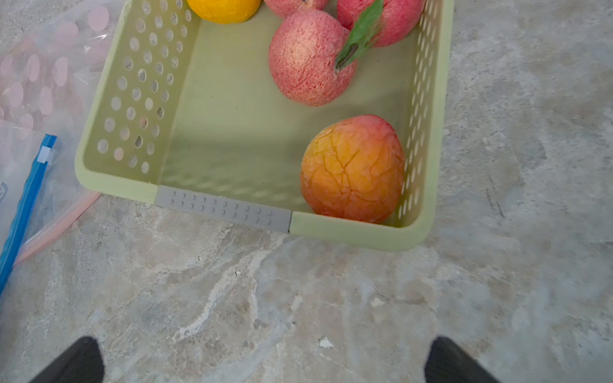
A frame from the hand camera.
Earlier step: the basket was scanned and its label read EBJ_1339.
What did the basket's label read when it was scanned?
EBJ_1339
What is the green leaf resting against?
A pink peach-like fruit
Give me the range from the camera to the basket seen at column 125, row 66. Use a full sentence.
In camera coordinates, the basket seen at column 125, row 66 has a depth of 23.4 centimeters.
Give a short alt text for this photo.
Fruit in a green plastic basket
Please compare the spot at pixel column 557, row 262 and the spot at pixel column 361, row 156 and say which is nearer to the camera. Use a full sentence.
Between the spot at pixel column 557, row 262 and the spot at pixel column 361, row 156, the one more in the foreground is the spot at pixel column 361, row 156.
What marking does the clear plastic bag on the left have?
It has pale pink dots on it.
